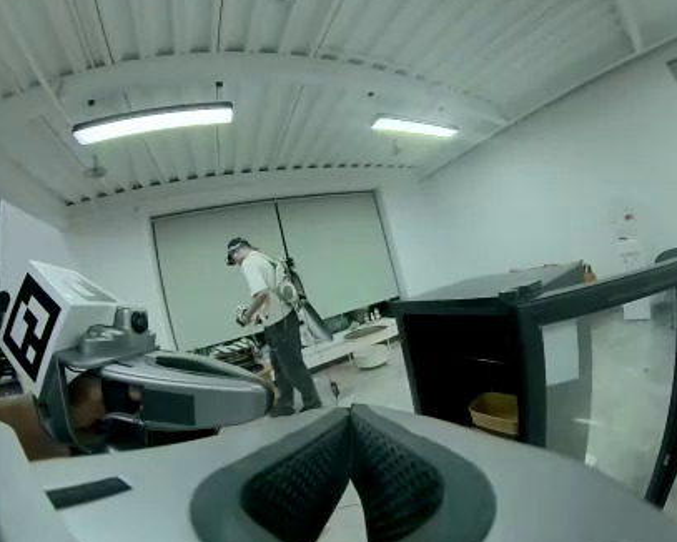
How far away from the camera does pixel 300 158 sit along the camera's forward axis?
3.466 metres

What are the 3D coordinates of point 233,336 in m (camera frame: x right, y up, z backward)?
(-1.458, -0.898, -3.318)

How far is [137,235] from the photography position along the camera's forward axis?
2858 millimetres

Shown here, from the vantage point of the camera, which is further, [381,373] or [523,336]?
[381,373]

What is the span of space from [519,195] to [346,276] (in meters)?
2.855

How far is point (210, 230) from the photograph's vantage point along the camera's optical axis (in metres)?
3.354

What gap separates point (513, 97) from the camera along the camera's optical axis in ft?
8.322

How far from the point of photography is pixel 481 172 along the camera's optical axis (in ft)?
11.319

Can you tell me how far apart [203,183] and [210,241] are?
81.8cm

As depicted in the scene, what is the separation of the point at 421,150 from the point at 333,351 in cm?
349.9

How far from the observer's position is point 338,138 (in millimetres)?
3152

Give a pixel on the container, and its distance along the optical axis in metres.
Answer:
[494,411], 0.579 metres

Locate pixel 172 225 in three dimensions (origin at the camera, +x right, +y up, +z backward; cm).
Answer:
(-229.2, 64.0, -315.6)

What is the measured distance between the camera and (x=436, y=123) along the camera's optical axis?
99.35 inches

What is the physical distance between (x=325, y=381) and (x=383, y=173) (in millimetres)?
3497

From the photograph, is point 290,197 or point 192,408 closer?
point 192,408

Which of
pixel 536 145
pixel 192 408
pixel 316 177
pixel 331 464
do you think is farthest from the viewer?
pixel 316 177

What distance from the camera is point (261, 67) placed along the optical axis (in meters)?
1.602
